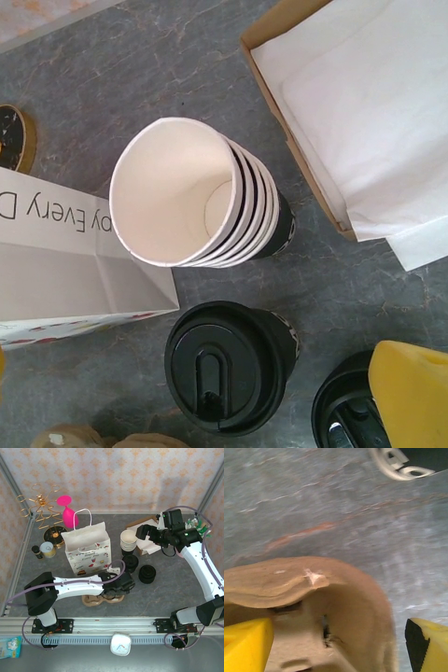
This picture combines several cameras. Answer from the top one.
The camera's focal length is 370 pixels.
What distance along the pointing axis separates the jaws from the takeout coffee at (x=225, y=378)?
~3.9 inches.
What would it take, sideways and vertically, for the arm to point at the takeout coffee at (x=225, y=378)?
Right by 1.0 inches / down by 4.8 inches.
